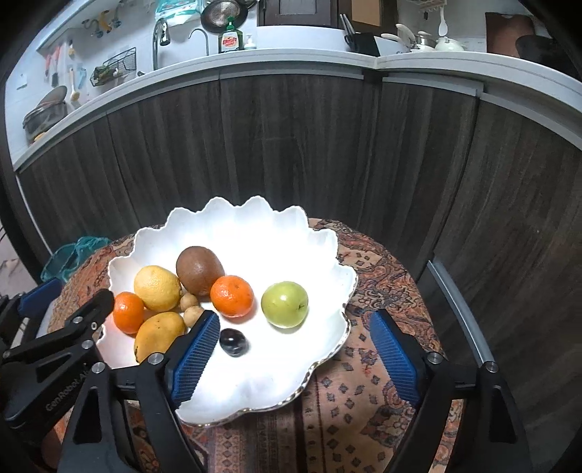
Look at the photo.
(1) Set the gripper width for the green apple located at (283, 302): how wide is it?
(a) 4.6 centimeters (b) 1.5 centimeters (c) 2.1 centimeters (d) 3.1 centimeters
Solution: a
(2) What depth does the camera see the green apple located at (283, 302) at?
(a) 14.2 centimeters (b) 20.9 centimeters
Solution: b
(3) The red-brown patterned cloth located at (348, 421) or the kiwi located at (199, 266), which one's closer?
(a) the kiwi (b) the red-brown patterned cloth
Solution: b
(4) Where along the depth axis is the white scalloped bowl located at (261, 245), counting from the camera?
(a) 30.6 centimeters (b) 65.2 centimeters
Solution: a
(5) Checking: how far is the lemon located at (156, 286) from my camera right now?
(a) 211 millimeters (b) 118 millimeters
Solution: a
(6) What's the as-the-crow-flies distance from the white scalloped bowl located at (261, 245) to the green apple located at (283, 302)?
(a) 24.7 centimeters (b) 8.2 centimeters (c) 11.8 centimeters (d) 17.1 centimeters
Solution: c
